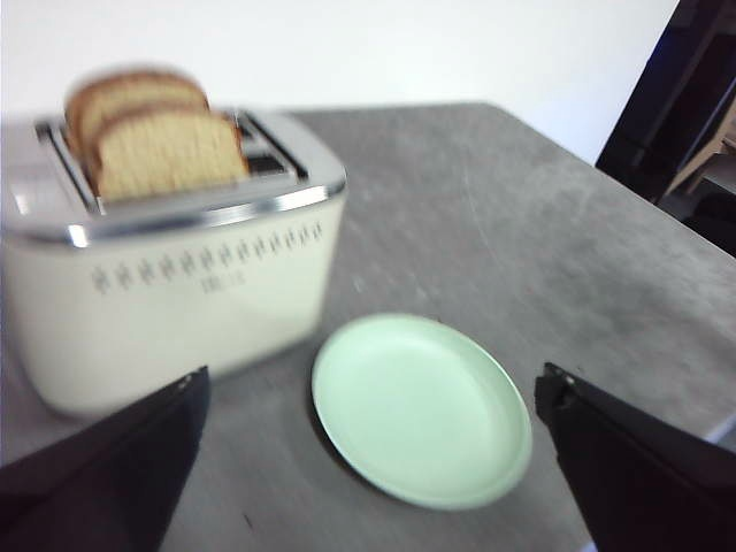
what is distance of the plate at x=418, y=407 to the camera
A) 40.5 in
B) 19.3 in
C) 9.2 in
B)
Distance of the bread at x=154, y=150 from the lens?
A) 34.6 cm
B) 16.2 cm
A)
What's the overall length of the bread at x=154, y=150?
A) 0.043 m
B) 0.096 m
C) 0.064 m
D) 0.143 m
B)
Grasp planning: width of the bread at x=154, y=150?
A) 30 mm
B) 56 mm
B)
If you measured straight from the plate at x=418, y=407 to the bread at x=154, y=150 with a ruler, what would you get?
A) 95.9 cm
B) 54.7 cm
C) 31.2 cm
C)
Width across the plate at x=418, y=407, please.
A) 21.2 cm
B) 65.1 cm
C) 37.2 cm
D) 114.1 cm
A)
